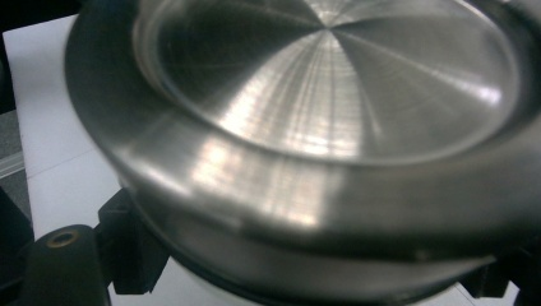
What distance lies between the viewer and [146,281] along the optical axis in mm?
70

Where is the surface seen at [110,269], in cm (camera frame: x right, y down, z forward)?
(-3.9, 2.8, 6.7)

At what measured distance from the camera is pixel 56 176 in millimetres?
213

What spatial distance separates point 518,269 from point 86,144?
272 millimetres

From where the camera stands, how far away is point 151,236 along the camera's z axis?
0.241 ft

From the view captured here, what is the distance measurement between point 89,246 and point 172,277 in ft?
0.406

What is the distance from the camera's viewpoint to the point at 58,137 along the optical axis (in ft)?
0.778

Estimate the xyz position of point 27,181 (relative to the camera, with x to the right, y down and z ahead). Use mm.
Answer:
(-185, 22, 210)

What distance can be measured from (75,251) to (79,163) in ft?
0.651

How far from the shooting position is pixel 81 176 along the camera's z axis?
0.696 feet

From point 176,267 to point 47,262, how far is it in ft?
0.418

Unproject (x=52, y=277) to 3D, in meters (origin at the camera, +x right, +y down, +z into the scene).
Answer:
(-0.040, 0.023, 0.051)

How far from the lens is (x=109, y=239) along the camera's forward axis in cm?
6.7

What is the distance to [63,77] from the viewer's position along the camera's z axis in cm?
28.7

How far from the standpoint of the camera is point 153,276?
2.87 inches

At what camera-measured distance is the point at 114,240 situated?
2.65 inches
